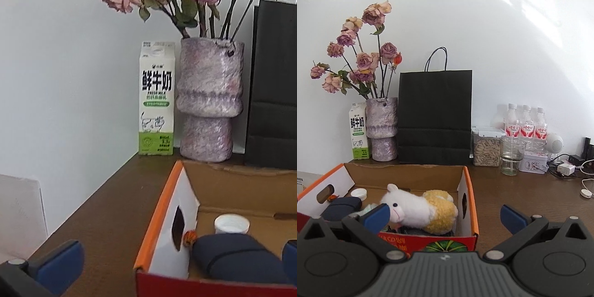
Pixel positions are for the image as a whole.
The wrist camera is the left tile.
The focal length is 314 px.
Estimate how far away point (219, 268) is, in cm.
25.2
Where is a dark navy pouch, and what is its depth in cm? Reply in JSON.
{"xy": [236, 257], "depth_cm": 26.2}
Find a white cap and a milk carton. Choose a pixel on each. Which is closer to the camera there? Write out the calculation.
White cap: at (229, 224), depth ≈ 36.6 cm
Milk carton: at (157, 103), depth ≈ 62.2 cm
Compare the depths: 36.6 < 62.2
Answer: white cap
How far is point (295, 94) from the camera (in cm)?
55.2
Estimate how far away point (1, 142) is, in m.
0.856
